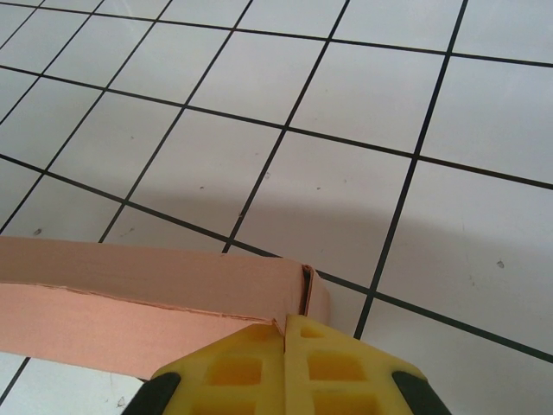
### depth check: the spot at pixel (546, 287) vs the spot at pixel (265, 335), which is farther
The spot at pixel (546, 287).

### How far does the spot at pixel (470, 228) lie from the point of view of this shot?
Roughly 20.7cm.

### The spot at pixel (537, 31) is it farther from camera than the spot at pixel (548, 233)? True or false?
True.

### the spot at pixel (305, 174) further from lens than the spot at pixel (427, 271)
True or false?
True.

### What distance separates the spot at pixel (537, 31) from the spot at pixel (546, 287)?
Roughly 19.9cm.

